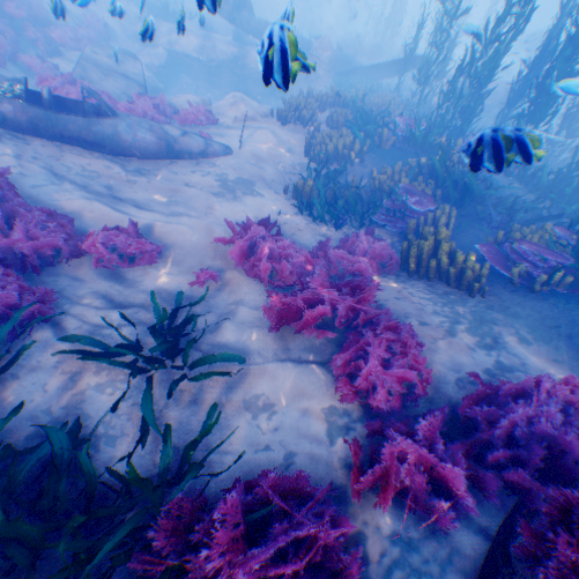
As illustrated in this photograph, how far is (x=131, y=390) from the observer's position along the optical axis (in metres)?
4.24

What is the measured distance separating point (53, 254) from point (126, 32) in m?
20.4

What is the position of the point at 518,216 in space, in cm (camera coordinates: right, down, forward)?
(519, -164, 856)

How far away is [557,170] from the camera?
9385 millimetres

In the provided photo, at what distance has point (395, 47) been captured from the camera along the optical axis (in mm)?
37387

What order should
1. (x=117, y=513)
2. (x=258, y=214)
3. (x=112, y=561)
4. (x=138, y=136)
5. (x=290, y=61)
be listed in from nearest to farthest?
1. (x=112, y=561)
2. (x=117, y=513)
3. (x=290, y=61)
4. (x=258, y=214)
5. (x=138, y=136)

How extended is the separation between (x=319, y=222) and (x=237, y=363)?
190 inches

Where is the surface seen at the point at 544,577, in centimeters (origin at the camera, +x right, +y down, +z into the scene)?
(145, 164, 211)

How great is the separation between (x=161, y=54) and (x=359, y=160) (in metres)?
15.1

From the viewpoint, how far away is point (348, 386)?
4.23 m

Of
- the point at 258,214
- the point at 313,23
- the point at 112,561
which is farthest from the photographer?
the point at 313,23

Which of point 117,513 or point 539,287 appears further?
point 539,287

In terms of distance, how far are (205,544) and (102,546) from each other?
3.03 ft

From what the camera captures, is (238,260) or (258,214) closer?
(238,260)

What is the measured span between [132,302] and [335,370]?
309cm

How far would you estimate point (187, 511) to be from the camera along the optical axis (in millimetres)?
3008

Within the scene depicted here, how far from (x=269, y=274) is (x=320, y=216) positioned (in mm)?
2565

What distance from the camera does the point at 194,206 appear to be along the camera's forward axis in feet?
25.8

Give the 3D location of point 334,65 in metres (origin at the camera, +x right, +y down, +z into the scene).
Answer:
(2.39, -11.95, 20.02)

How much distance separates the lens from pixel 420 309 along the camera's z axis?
5.89 meters

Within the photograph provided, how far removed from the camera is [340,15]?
48043 millimetres

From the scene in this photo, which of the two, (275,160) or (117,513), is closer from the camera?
(117,513)

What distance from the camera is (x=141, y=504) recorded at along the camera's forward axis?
335 centimetres
